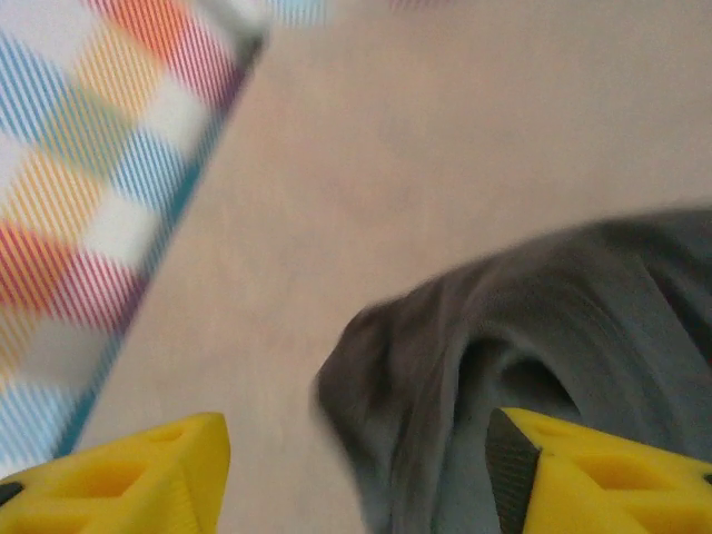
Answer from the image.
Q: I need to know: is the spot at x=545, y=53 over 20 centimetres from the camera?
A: yes
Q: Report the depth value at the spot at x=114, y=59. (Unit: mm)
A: 525 millimetres
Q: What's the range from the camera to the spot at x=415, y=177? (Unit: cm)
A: 39.8 centimetres
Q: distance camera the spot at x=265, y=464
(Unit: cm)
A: 37.6 centimetres
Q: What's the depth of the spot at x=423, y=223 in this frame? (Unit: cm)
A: 37.7 centimetres
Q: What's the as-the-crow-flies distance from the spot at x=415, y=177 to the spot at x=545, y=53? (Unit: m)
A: 0.151 metres
